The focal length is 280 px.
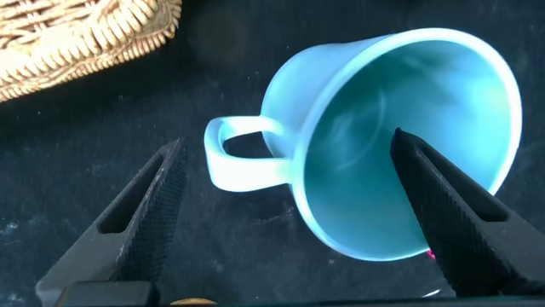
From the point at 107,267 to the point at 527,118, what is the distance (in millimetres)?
285

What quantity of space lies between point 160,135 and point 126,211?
0.086 m

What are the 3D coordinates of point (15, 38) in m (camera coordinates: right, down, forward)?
(-0.122, -0.055, 0.133)

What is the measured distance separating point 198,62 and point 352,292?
209 mm

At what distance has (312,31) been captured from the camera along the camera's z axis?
0.161m

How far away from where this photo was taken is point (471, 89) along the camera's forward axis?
0.094 meters

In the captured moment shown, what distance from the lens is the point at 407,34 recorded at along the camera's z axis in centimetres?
7.6

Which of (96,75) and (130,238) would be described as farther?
(96,75)

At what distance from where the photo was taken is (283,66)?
161 mm

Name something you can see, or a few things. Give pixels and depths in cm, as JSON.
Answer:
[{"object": "handle", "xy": [243, 162], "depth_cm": 8.3}]

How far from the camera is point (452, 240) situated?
77 millimetres

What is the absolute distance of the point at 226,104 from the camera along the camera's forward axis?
0.534 ft

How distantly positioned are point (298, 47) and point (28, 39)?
0.137 meters

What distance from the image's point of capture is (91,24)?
85mm

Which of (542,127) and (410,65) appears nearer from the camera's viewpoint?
(410,65)

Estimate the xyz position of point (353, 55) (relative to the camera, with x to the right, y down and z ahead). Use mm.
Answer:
(25, -28, 78)

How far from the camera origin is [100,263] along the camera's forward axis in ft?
0.218

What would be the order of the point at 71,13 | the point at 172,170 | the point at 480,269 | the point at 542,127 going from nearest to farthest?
the point at 480,269
the point at 172,170
the point at 71,13
the point at 542,127
